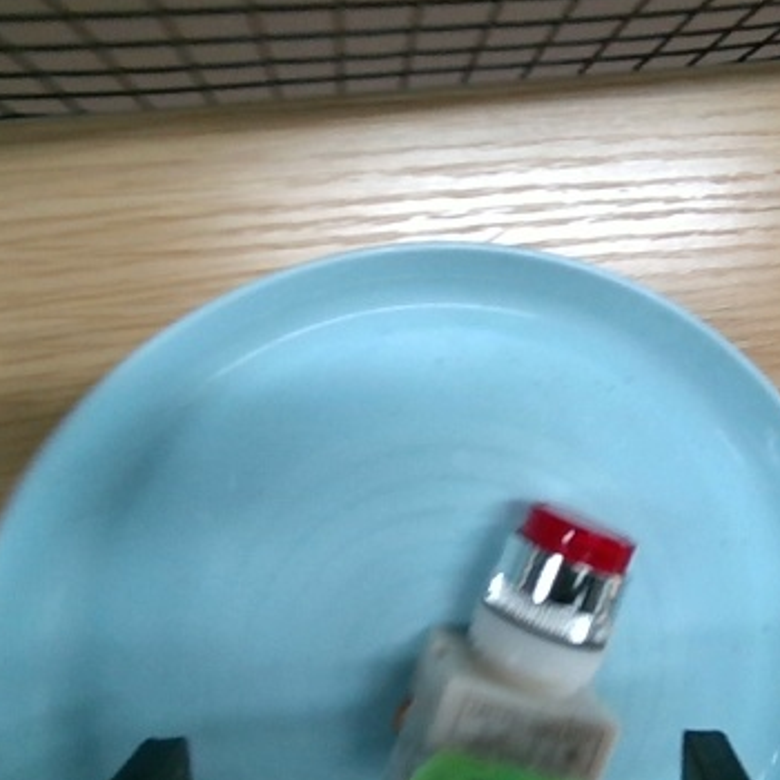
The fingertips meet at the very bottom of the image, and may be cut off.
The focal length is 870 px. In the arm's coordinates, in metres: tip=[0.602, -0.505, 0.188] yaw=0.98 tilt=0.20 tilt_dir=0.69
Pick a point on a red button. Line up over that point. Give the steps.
Red button: pixel (515, 716)
Spot straight below the gripper: (433, 725)
Error right in the picture ≈ 0.017 m
Error up in the picture ≈ 0.000 m
Picture right, in the arm's axes = (cos(yaw), sin(yaw)) = (cos(0.98), sin(0.98)) = (0.557, 0.830)
Picture up, in the arm's axes = (-sin(yaw), cos(yaw)) = (-0.830, 0.557)
Move = error right × picture right + error up × picture up = 0.017 × (0.557, 0.830) + 0.000 × (-0.830, 0.557) = (0.009, 0.014) m
Target = tip + move = (0.602, -0.505) + (0.009, 0.014) = (0.611, -0.491) m
Length of the move = √(0.009² + 0.014²) = 0.017 m
Lined up to begin with (within 0.02 m)? 0.017 < 0.02, so yes
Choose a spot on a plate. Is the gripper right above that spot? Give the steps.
Plate: pixel (221, 556)
Spot straight below the gripper: (433, 725)
Error right in the picture ≈ -0.042 m
Error up in the picture ≈ 0.034 m
Picture right, in the arm's axes = (cos(yaw), sin(yaw)) = (cos(0.98), sin(0.98)) = (0.557, 0.830)
Picture up, in the arm's axes = (-sin(yaw), cos(yaw)) = (-0.830, 0.557)
Move = error right × picture right + error up × picture up = -0.042 × (0.557, 0.830) + 0.034 × (-0.830, 0.557) = (-0.052, -0.016) m
Target = tip + move = (0.602, -0.505) + (-0.052, -0.016) = (0.550, -0.521) m
Length of the move = √((-0.052)² + (-0.016)²) = 0.054 m
Lined up (within 0.02 m)? 0.054 ≥ 0.02, so no
